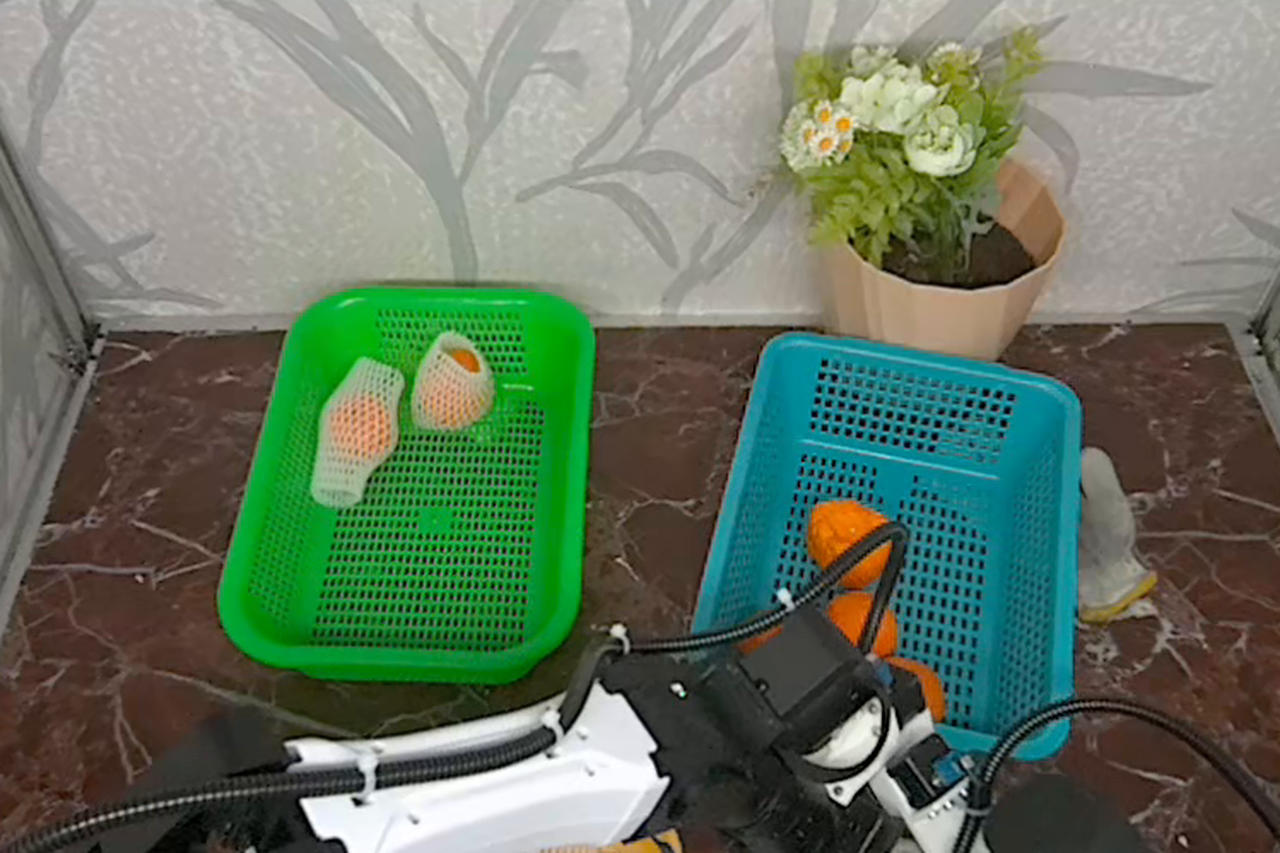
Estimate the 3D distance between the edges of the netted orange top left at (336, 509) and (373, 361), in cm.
13.2
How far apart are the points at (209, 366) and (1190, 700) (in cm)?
91.0
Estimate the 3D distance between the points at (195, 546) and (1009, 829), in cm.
71.4
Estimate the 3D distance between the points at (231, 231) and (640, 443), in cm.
43.7
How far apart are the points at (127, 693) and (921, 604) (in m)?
0.635
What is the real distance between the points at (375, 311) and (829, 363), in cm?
40.2
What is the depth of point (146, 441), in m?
1.146
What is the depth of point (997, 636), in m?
1.001
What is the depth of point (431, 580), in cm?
103.8
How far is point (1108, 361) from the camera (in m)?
1.206
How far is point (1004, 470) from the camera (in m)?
1.089
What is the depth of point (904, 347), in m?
1.057
